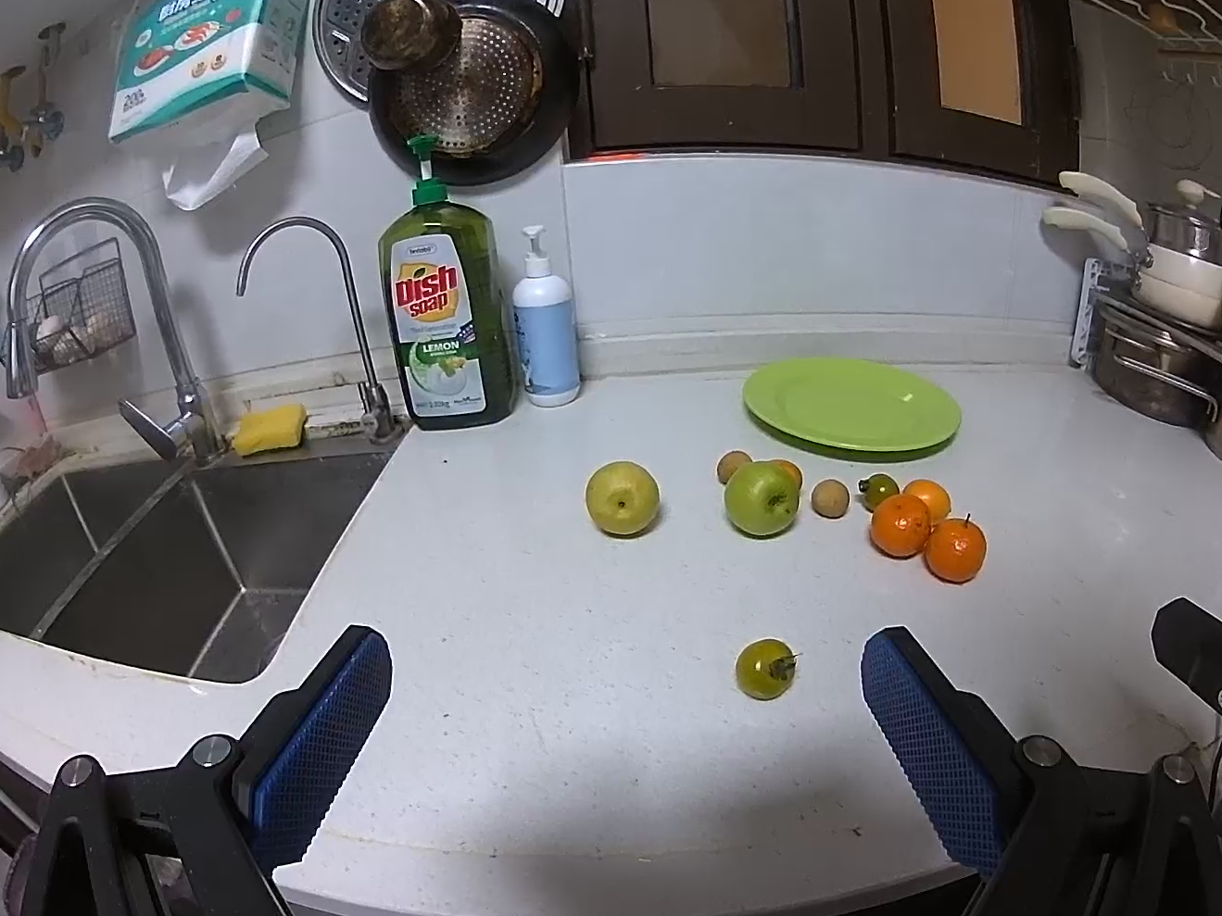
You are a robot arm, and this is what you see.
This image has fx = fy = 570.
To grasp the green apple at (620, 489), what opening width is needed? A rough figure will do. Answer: Close to 5cm.
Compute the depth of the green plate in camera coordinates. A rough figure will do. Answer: Maybe 56cm.
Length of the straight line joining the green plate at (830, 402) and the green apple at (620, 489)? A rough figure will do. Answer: 29cm or so.
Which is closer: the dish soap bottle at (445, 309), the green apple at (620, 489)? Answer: Pretty sure it's the green apple.
